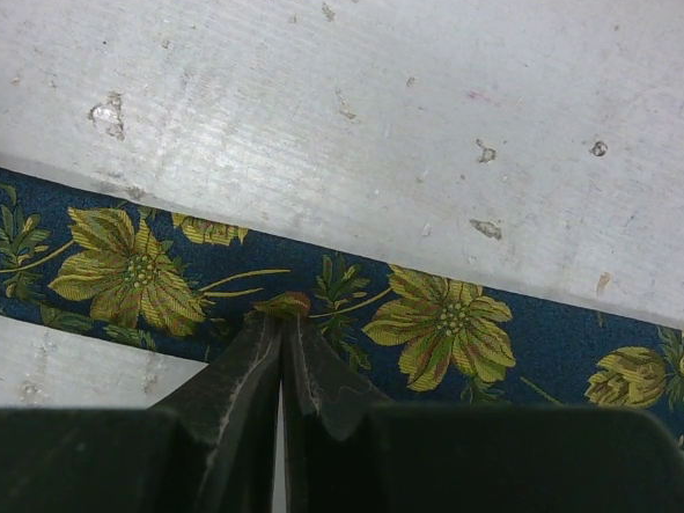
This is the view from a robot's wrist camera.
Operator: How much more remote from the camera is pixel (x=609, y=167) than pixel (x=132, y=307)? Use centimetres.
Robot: 3.0 cm.
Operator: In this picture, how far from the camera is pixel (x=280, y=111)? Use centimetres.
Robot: 15.5 cm.
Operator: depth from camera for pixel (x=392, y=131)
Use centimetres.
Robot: 16.0 cm.
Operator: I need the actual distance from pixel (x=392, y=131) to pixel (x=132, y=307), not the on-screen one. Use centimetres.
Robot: 9.5 cm.
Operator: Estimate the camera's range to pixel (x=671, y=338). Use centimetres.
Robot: 15.9 cm.
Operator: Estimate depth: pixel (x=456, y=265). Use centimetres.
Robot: 16.3 cm.
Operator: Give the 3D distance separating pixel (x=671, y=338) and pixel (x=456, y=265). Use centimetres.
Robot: 6.6 cm.
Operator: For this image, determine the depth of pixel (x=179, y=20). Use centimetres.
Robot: 15.0 cm.
